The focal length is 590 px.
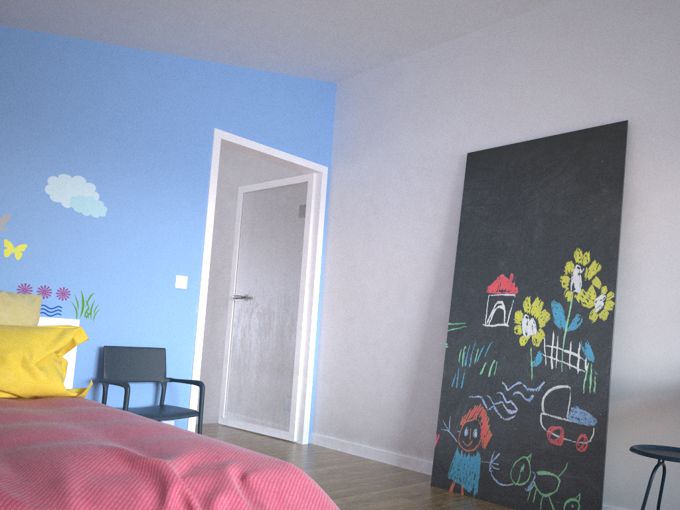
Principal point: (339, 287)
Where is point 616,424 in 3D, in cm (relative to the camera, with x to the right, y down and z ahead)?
(137, 68, 291)

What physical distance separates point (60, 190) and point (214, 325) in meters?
2.54

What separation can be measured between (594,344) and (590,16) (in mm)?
1810

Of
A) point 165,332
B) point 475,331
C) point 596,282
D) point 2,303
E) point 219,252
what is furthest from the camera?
point 219,252

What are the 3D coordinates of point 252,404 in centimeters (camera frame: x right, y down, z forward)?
(-71, 95, 478)

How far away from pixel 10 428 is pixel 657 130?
10.0 ft

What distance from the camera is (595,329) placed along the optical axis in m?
2.89

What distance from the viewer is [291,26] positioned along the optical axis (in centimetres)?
340

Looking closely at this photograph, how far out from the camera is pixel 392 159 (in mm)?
4170

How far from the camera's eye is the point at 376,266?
4.17m

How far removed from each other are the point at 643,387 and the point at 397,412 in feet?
5.08

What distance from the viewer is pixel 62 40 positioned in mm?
3219

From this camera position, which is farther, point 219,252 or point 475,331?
point 219,252

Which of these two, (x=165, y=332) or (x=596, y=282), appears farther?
(x=165, y=332)

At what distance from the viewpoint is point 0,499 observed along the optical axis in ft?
3.86

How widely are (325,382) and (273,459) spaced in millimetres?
2684

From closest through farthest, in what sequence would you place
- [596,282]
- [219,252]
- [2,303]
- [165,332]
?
[2,303] → [596,282] → [165,332] → [219,252]

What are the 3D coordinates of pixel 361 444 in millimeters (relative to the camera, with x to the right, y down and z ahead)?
(150, 1092, 4084)

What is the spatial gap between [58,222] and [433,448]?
2.55m

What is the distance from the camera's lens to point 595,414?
2.81 meters

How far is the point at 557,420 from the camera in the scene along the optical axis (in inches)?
115

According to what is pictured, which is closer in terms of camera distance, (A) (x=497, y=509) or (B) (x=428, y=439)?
(A) (x=497, y=509)

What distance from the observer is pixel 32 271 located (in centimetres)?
310
